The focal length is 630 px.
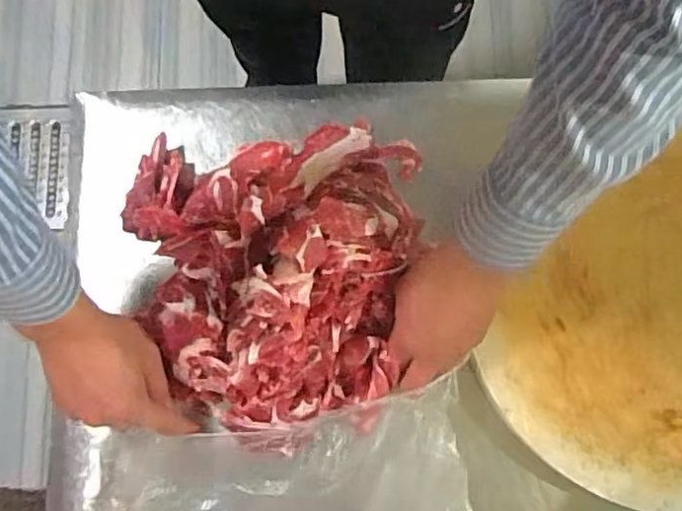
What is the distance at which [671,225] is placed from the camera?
23.13 inches

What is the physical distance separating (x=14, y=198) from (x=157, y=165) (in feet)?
0.64

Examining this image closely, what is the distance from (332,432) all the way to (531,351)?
195 mm

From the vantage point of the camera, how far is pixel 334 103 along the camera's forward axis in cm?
64.6

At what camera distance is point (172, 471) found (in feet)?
1.78

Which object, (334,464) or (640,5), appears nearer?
(640,5)

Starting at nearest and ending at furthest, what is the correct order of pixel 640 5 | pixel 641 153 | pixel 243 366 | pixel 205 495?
1. pixel 640 5
2. pixel 641 153
3. pixel 205 495
4. pixel 243 366

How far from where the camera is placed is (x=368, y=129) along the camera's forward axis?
2.095 ft

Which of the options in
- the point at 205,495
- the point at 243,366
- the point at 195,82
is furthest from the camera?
the point at 195,82

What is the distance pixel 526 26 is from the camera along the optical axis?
1.48 meters

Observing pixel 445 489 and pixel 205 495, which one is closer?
pixel 205 495

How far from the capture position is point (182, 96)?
2.133 ft

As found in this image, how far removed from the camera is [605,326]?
578 millimetres

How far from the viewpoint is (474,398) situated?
60.9cm

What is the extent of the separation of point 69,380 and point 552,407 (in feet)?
1.36

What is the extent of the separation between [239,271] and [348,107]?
0.22 metres

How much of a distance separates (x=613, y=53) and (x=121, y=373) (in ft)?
1.38

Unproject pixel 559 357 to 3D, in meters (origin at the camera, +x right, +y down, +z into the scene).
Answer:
(0.199, 0.093, 0.574)

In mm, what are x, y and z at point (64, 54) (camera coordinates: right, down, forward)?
(-641, -466, 1456)

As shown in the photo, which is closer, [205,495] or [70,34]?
[205,495]

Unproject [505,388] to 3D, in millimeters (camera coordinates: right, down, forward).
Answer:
(149, 120, 567)

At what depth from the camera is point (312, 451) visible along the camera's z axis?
0.54 metres

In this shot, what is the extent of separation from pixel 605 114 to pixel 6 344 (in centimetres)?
132.2
